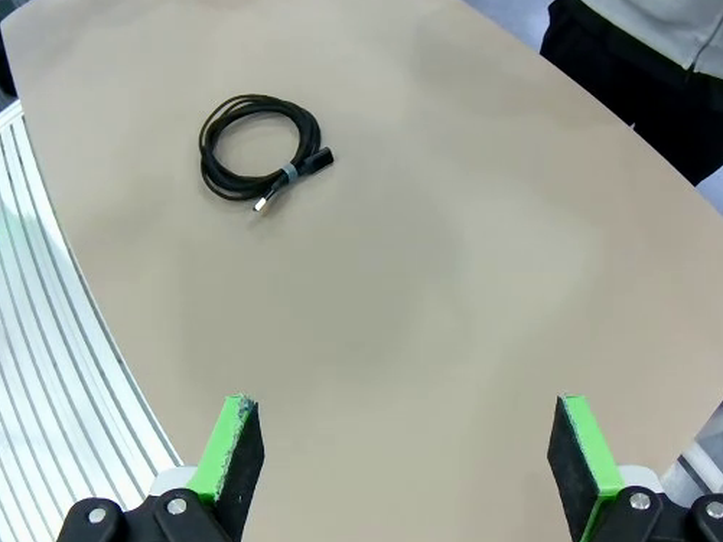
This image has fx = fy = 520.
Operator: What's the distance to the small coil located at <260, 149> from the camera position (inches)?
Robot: 21.9 inches.
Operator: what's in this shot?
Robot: A coiled black cable lies on a beige table, with two green-and-black gripper fingers in front, a ribbed metal surface at left and part of a person at top right.
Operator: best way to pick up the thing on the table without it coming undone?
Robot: grip the bundle near the tie
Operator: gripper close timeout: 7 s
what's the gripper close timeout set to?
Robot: It's set to 7 s.
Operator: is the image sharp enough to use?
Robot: yes, bright and mostly sharp
